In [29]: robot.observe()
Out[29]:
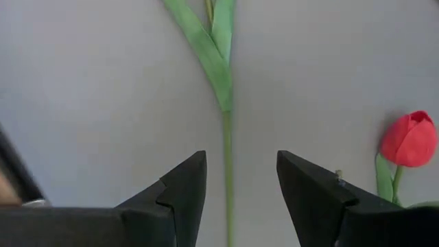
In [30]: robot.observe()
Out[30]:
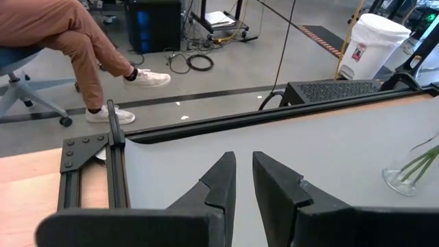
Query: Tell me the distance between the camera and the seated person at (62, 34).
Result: Around 1.114 m.
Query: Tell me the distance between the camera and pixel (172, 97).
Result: Depth: 1.817 m.
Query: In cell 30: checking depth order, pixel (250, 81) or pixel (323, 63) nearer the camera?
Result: Pixel (250, 81) is closer.
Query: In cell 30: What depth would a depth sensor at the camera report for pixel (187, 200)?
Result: Maybe 0.062 m.
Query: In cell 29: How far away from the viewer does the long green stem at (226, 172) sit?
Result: Looks like 0.195 m.
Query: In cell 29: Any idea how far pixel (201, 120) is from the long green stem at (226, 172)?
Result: I'd say 0.052 m.
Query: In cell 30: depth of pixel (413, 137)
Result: 0.495 m from the camera.
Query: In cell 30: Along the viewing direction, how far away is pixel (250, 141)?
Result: Roughly 0.414 m.
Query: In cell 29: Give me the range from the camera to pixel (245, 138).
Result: Around 0.190 m.
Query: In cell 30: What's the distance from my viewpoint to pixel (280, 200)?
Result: Depth: 0.066 m.
